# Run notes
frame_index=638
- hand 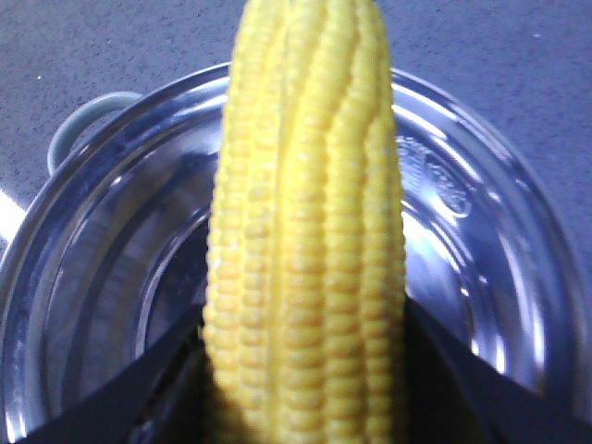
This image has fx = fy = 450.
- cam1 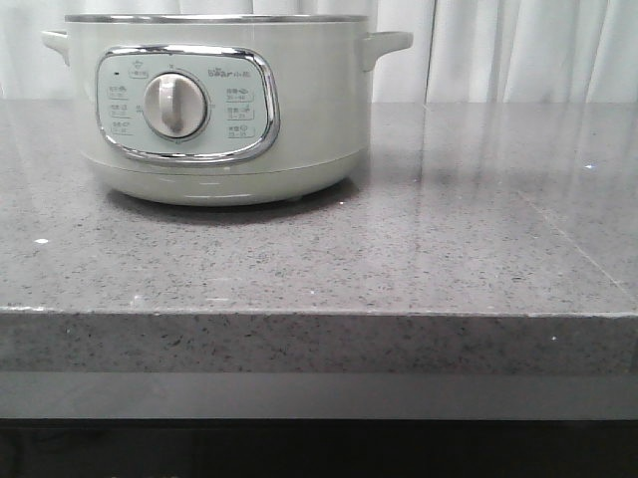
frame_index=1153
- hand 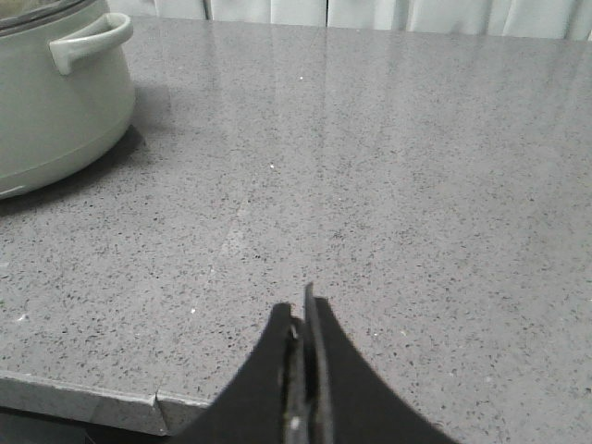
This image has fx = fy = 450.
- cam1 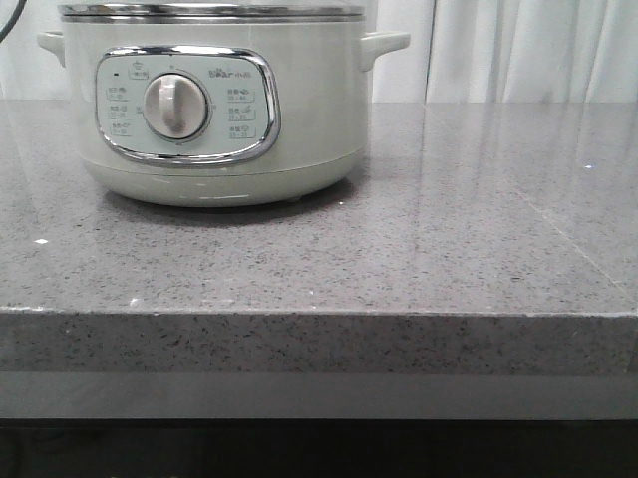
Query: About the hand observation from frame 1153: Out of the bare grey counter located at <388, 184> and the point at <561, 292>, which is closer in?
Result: Should be the point at <561, 292>.
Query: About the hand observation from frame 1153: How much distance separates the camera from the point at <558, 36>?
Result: Around 684 mm.
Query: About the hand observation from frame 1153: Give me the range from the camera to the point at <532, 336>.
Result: 277 mm from the camera.
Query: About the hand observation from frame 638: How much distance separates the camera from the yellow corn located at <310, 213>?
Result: Around 84 mm.
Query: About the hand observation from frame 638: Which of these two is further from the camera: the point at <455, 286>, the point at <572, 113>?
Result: the point at <572, 113>
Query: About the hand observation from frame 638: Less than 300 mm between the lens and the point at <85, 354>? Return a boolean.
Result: True
